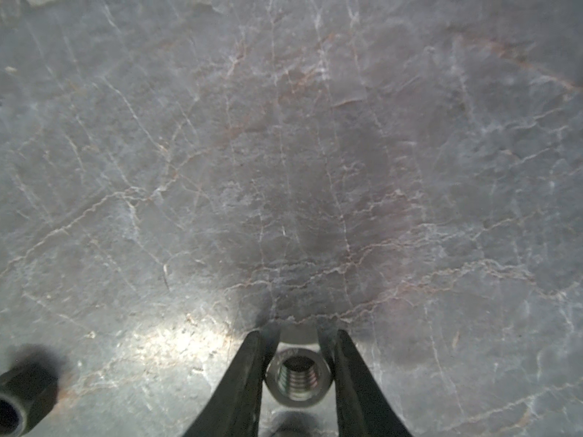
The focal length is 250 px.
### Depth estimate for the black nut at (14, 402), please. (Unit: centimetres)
Approx. 8.9 cm.

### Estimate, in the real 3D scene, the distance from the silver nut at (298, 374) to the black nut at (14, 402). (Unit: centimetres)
Approx. 10.4 cm.

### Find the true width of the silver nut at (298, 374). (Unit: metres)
Approx. 0.022 m.

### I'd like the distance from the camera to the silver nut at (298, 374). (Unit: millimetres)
Approx. 94 mm.

